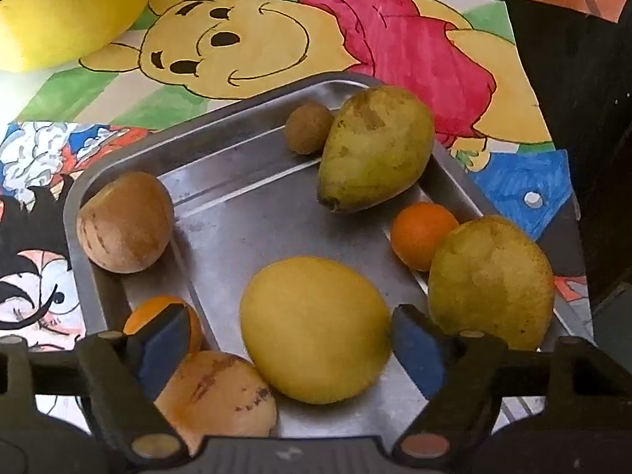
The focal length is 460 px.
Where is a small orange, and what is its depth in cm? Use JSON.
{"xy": [422, 233], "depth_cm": 19.8}
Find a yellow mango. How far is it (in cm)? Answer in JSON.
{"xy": [315, 329], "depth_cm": 14.5}
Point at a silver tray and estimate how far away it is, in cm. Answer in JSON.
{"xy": [224, 198], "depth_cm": 24.4}
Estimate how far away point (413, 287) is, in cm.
20.8
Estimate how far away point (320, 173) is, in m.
0.212
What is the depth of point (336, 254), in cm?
22.1
